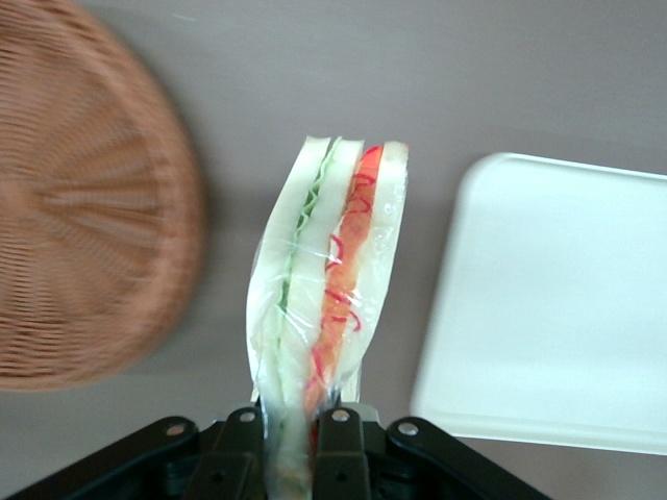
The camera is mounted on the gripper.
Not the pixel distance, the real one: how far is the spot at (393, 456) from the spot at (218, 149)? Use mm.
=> 268 millimetres
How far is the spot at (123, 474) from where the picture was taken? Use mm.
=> 93 millimetres
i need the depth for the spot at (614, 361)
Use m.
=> 0.375 metres
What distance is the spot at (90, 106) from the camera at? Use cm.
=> 28.8 centimetres
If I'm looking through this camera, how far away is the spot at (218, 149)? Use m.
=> 0.311 metres
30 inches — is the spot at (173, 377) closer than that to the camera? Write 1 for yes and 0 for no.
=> 1
